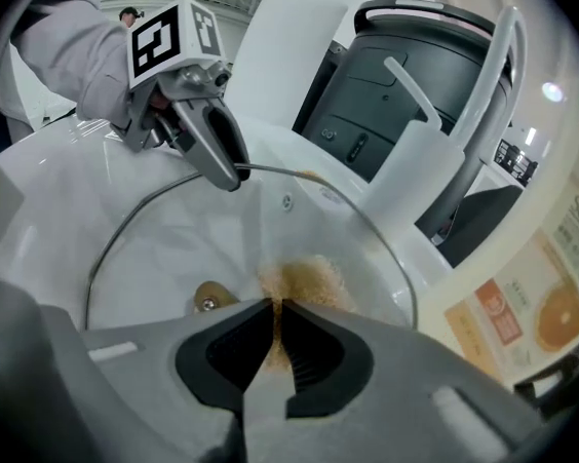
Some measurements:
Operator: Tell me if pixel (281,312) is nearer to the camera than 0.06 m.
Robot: nope
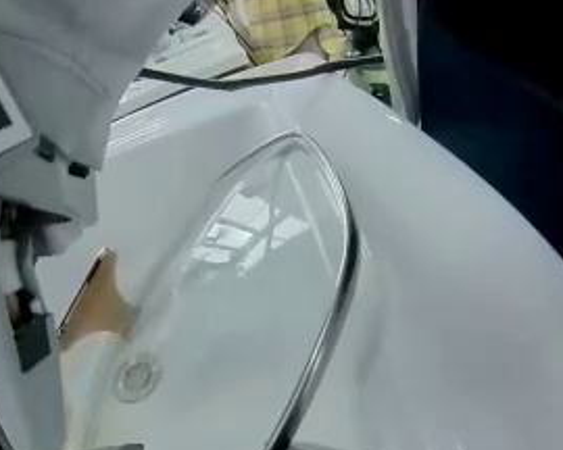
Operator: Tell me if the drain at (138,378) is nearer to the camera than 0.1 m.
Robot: nope
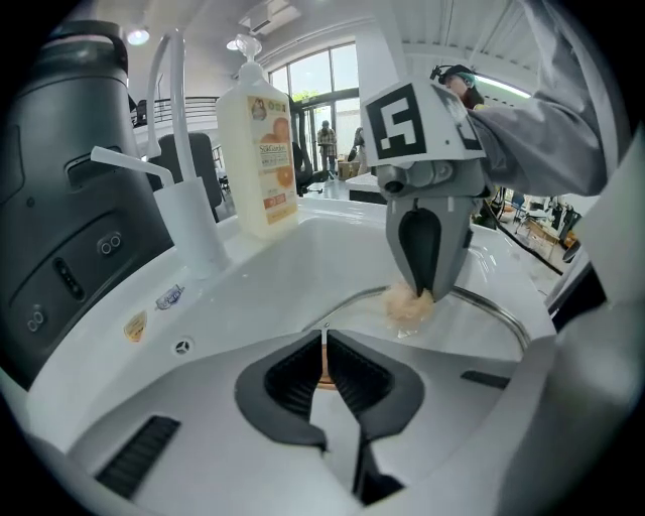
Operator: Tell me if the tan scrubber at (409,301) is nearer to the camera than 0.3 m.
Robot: yep
